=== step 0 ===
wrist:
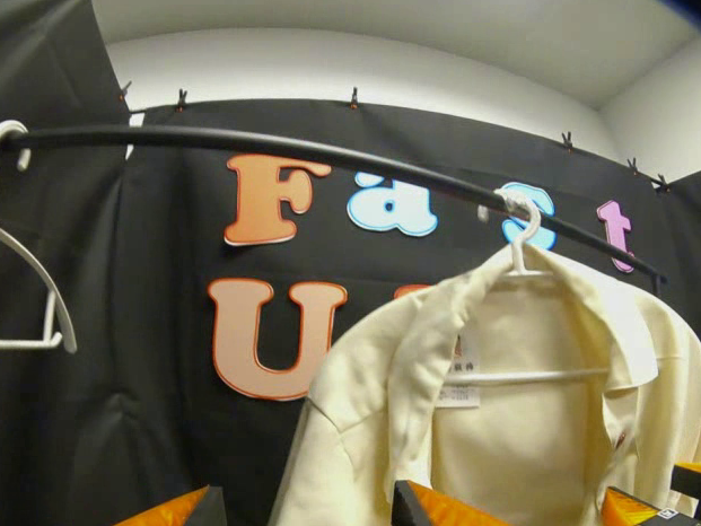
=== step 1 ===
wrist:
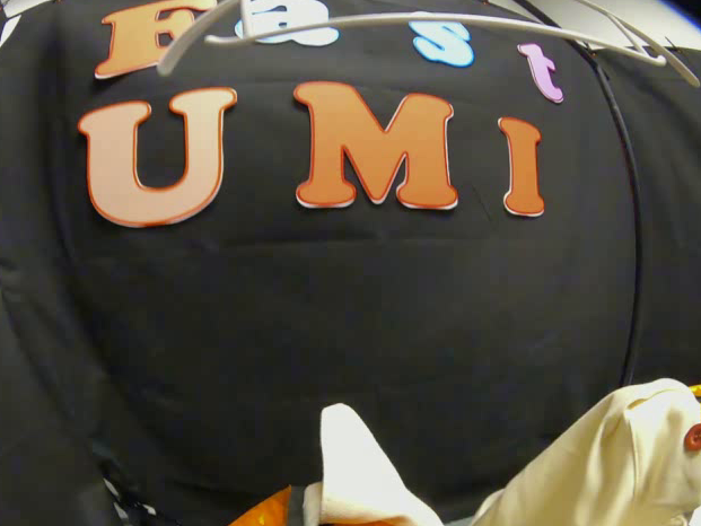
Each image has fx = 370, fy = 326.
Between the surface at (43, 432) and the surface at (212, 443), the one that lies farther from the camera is the surface at (212, 443).
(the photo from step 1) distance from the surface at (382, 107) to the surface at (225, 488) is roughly 43.8 inches
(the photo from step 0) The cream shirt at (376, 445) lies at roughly 11.0 inches from the camera.
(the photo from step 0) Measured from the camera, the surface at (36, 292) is 19.6 inches away.
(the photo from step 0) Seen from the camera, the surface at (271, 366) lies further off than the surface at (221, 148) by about 20.8 inches.
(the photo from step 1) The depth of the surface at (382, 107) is 28.0 inches.
